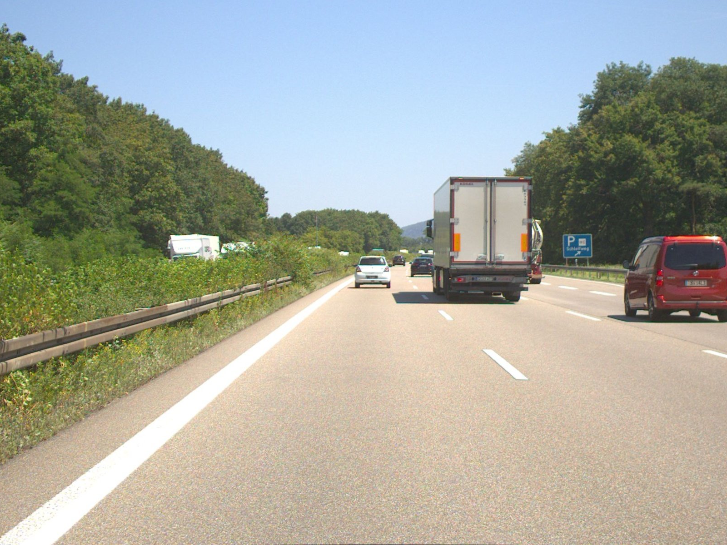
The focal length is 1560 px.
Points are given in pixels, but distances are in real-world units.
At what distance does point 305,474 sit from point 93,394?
5652mm

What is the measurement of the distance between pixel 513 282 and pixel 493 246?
1819mm

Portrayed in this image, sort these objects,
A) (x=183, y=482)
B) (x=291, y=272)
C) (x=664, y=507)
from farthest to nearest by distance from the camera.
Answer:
1. (x=291, y=272)
2. (x=183, y=482)
3. (x=664, y=507)

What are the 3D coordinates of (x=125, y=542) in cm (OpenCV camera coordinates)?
(-125, 141, 817)

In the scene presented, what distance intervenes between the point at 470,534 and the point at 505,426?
5368 mm

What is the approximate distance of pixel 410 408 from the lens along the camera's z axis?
15.2 meters

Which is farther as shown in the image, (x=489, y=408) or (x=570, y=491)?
(x=489, y=408)

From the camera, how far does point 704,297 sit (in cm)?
3446

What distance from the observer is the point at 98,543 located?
8175mm

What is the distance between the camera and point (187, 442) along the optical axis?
12.5m

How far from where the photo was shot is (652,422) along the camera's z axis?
46.4 ft

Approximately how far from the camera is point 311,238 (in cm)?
6413

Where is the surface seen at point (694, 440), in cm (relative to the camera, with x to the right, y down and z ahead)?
(272, 137, 1277)

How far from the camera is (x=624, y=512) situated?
30.0 ft

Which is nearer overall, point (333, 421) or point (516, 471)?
point (516, 471)

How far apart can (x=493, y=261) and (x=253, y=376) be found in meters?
29.3

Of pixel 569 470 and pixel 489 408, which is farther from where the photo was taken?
pixel 489 408

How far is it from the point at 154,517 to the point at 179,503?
0.50 m

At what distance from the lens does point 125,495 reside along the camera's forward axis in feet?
32.3

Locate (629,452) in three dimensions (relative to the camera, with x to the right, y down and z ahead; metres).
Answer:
(2.04, 1.38, 11.96)

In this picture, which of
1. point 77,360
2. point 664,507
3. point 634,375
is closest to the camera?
point 664,507

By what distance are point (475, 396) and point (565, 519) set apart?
7.52 metres

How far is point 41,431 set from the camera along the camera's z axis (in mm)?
13204
